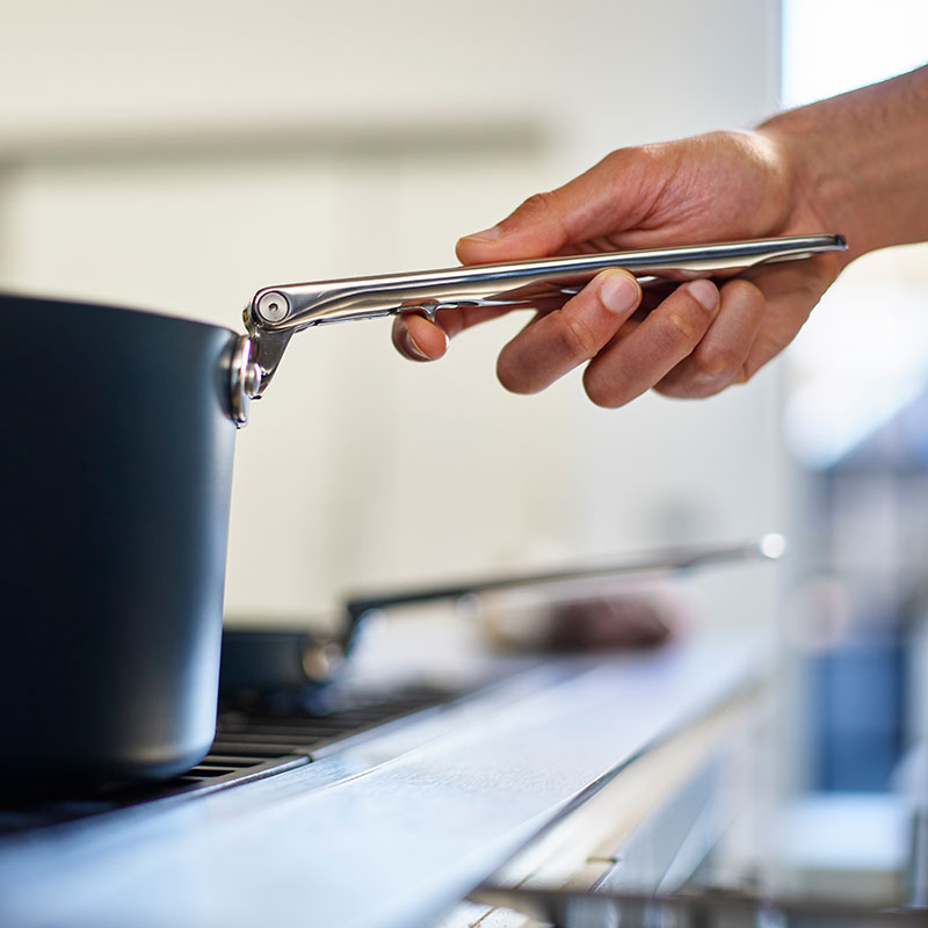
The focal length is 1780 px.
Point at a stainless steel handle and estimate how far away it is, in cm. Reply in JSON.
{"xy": [491, 287], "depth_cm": 56.1}
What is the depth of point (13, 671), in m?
0.451
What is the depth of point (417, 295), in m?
0.547
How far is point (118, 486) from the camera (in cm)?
46.2
